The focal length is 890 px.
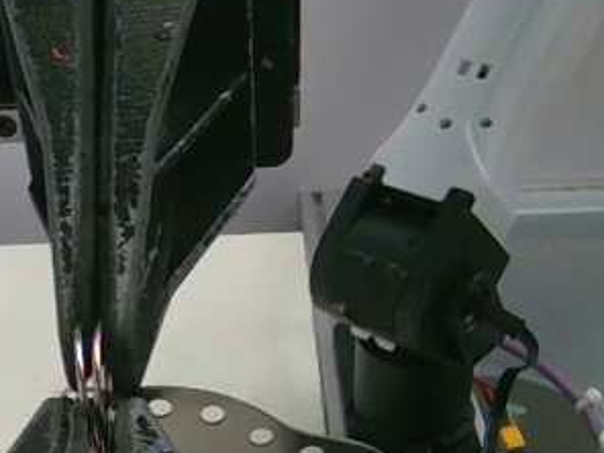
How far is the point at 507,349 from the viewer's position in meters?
0.512

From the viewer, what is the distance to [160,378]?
0.555 m

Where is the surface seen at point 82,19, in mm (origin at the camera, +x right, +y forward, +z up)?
(-38, 154, 36)

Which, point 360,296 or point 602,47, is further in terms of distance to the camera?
point 602,47

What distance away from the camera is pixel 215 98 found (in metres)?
0.190

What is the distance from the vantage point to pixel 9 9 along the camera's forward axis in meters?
0.154

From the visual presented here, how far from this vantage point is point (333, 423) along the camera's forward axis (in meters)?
0.518

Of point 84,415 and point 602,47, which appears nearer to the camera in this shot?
point 84,415

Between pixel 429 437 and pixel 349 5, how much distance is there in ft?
1.156

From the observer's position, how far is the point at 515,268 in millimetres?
683

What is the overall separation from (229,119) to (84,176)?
2.19 inches

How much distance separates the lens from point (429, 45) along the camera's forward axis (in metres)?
0.719

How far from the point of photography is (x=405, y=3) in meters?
0.704

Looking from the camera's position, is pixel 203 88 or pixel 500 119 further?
pixel 500 119

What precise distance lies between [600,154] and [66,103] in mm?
668

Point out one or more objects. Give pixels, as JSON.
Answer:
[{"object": "keyring", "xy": [90, 372]}]

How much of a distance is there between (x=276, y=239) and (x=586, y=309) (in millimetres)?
226

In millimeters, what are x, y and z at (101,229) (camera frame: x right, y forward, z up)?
(-34, 147, 0)
